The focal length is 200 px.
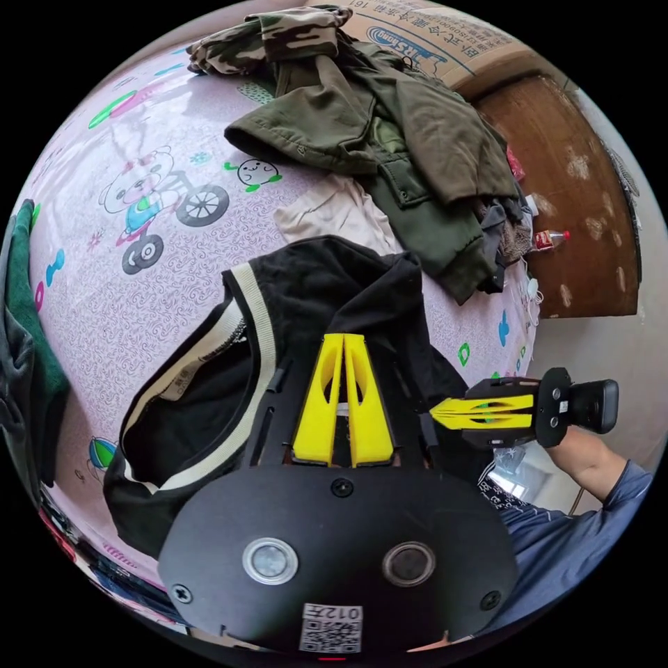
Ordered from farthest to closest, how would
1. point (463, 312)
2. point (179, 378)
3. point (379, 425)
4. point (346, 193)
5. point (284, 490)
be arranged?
point (463, 312) → point (346, 193) → point (179, 378) → point (379, 425) → point (284, 490)

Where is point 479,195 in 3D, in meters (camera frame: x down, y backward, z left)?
(-0.240, -0.218, -0.234)

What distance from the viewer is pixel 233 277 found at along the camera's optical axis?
146mm

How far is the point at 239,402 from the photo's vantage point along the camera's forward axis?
0.163 meters

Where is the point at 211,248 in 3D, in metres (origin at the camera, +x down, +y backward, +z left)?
(-0.089, -0.155, 0.123)

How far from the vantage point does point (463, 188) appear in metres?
0.195

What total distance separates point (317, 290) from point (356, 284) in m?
0.038

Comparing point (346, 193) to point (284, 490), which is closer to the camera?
point (284, 490)

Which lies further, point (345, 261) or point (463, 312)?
point (463, 312)

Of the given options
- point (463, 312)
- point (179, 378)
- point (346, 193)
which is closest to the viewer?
point (179, 378)

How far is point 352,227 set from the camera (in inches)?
8.06

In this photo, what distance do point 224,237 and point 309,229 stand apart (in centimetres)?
8.9

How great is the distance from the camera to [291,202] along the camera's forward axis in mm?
183

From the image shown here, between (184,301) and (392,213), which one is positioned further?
(392,213)

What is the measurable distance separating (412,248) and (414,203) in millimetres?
70

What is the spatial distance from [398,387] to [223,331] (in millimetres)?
135

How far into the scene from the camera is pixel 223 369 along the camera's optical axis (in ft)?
0.503

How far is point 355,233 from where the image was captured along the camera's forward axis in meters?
0.206

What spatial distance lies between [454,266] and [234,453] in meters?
0.364

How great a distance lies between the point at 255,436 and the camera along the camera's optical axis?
6.5 cm

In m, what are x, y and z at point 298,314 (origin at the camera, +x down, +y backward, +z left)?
(-0.023, -0.178, 0.037)

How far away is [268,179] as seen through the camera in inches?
6.78

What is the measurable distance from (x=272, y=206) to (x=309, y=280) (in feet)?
0.334
